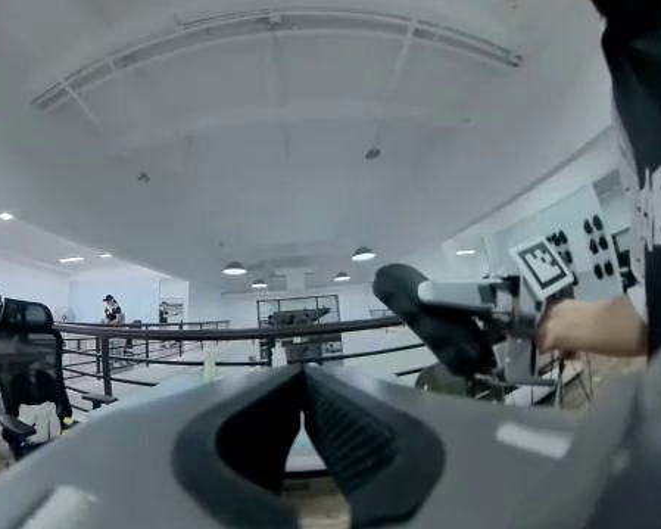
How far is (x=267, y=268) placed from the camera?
7814 mm

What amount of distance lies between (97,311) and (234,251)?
4.83m

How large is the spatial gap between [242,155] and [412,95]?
2714mm

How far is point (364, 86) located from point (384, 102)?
0.42m

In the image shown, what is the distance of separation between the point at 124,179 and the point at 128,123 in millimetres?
1153

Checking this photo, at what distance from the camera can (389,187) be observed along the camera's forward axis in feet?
15.38

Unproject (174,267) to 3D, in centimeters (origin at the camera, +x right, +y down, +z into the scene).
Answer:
(-378.6, 9.3, 461.3)

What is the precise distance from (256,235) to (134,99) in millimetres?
4621

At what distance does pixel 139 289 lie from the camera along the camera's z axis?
533.2 cm

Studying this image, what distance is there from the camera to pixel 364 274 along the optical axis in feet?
27.56

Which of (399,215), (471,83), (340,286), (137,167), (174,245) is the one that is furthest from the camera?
(340,286)

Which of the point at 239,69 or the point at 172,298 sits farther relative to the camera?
the point at 172,298

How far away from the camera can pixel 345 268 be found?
824.5 centimetres

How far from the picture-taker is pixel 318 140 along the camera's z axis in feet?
10.49

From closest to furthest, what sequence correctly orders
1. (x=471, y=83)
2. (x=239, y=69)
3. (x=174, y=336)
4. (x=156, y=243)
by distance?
1. (x=174, y=336)
2. (x=239, y=69)
3. (x=471, y=83)
4. (x=156, y=243)

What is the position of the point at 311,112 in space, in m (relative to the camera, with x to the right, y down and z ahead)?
(-0.212, -2.071, 2.658)

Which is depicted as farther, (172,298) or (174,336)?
(172,298)

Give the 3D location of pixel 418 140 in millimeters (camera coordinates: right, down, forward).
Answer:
(1524, -2047, 3369)

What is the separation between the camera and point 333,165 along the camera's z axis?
12.522ft

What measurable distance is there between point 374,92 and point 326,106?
0.67 metres

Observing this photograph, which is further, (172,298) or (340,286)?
(340,286)

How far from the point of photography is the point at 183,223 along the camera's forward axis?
4.65 meters

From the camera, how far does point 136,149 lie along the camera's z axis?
2396mm
